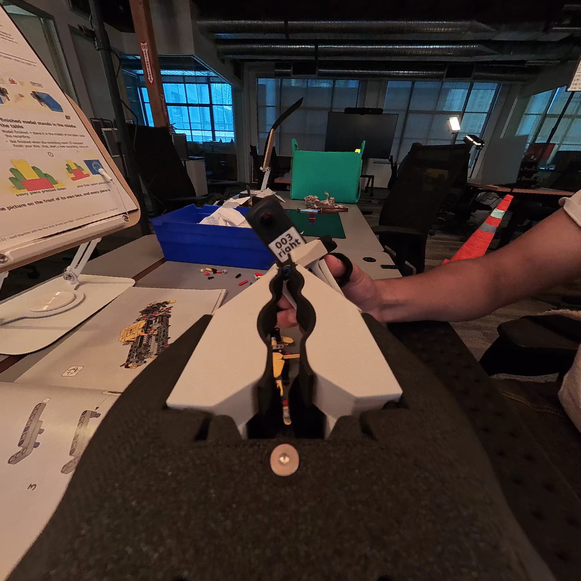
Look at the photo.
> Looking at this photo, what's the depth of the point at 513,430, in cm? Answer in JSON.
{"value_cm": 23.7}
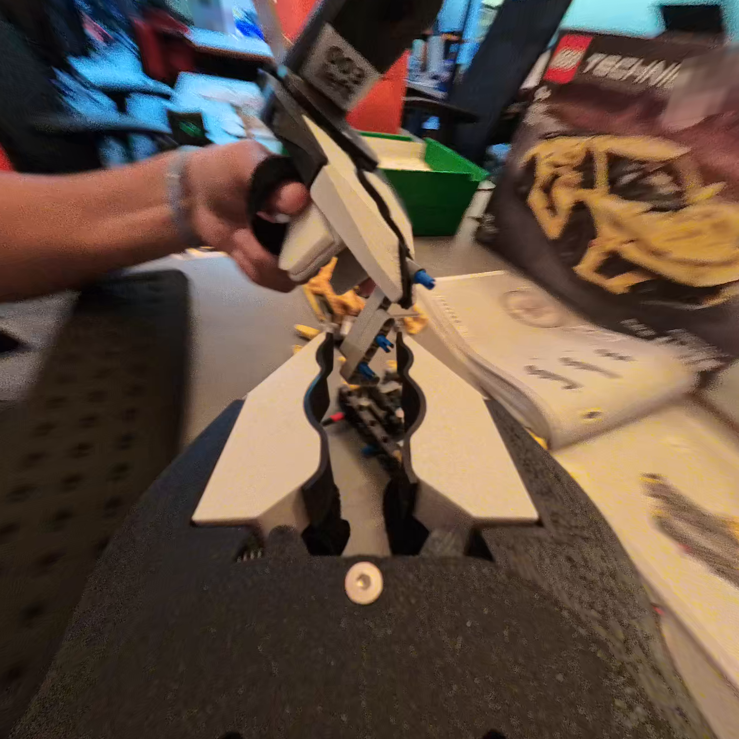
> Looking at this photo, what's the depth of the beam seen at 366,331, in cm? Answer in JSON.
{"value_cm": 13.9}
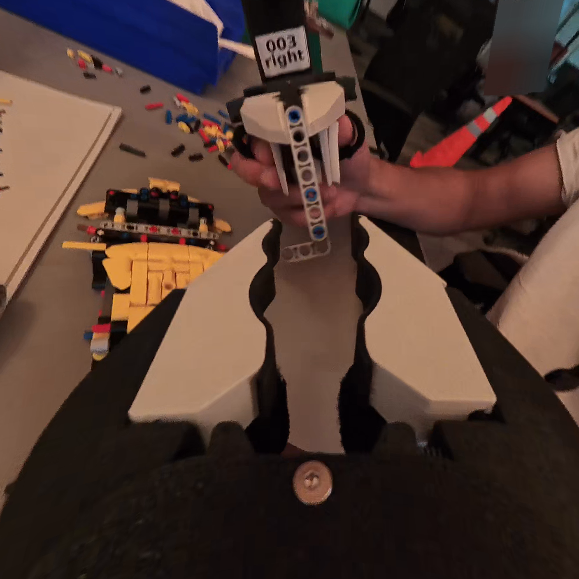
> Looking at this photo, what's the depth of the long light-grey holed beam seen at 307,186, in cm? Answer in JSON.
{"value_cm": 15.2}
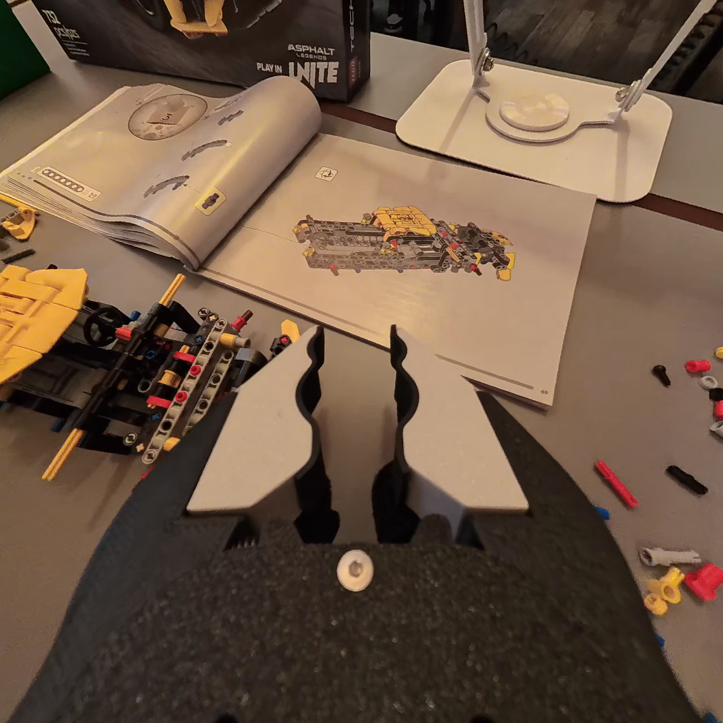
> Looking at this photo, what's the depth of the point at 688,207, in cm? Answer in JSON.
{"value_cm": 23.9}
